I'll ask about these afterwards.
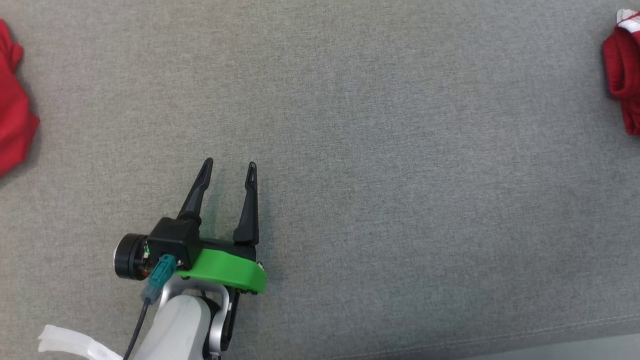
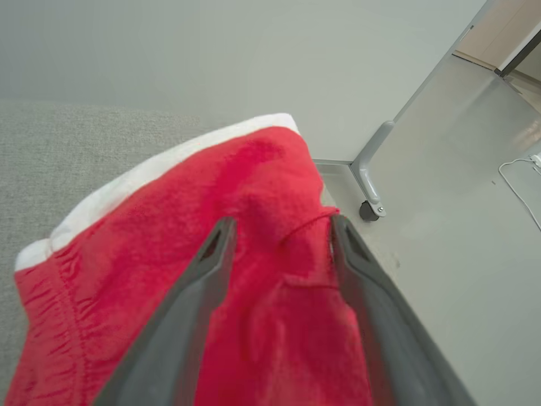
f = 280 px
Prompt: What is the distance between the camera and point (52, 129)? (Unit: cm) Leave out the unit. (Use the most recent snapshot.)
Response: 22.6

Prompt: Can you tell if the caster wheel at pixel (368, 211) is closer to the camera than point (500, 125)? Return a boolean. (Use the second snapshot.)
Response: True

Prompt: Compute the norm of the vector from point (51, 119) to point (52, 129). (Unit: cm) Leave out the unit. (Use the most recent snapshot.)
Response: 1.8

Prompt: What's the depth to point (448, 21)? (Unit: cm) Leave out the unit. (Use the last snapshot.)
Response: 56.4

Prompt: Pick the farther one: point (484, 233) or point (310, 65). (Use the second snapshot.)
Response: point (484, 233)

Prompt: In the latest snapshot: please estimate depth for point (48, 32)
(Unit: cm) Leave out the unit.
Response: 40.0

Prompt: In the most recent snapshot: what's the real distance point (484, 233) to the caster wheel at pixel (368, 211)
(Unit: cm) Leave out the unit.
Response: 67.0

